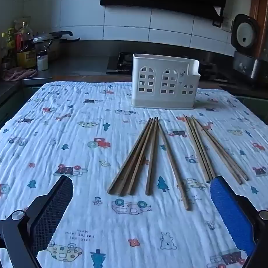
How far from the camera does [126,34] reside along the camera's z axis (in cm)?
115.4

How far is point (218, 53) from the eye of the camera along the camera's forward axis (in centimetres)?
126.3

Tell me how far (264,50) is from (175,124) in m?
1.307

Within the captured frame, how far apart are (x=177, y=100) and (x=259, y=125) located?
292mm

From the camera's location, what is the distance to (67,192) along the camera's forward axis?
104 mm

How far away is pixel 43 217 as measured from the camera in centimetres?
7.2

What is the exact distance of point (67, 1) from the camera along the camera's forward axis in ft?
3.138

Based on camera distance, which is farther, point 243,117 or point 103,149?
point 243,117

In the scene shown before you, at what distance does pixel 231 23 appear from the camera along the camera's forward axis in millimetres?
1107

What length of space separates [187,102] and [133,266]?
1.498 ft

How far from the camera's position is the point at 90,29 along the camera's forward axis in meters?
1.106

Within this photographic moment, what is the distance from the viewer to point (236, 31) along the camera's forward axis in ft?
3.257

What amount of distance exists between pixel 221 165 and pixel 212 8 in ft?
4.178

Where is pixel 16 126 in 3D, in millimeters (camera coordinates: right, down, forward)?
(-298, -17, 382)

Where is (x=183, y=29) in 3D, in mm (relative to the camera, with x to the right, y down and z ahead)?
(366, -785, 1150)

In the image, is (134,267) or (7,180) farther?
(7,180)

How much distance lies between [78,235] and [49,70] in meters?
0.916

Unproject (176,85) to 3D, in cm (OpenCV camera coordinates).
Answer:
(11.7, -13.5, 47.8)

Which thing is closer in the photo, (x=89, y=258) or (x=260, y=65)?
(x=89, y=258)

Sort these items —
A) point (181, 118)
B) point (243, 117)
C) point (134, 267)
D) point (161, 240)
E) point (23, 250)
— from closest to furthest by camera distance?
point (23, 250)
point (134, 267)
point (161, 240)
point (181, 118)
point (243, 117)

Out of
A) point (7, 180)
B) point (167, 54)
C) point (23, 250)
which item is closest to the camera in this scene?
point (23, 250)

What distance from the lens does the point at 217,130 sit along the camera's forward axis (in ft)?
1.411

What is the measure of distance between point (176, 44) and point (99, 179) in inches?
49.66
